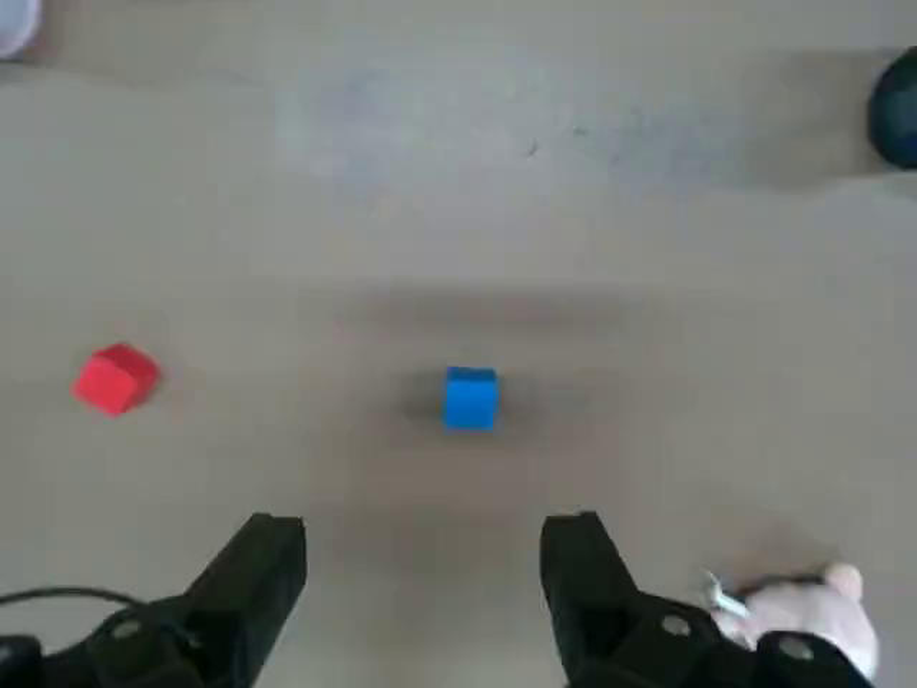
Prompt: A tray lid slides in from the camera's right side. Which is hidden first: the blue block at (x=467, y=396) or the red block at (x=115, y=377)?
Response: the blue block

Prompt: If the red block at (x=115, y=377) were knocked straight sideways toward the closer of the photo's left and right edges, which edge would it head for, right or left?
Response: left

